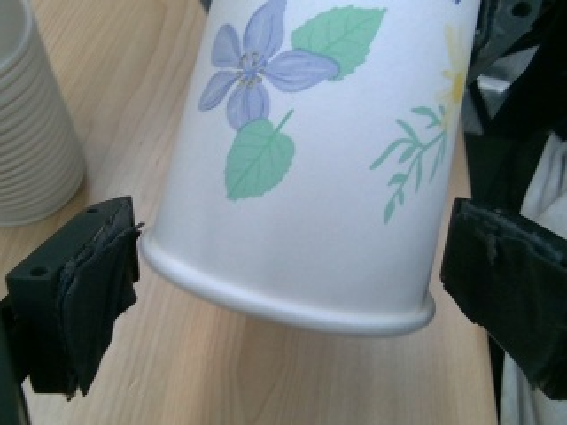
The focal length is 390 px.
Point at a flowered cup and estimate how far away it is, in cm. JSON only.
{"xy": [291, 234], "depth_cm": 7.2}
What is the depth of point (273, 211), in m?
0.072
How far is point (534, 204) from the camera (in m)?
0.256
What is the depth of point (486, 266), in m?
0.087
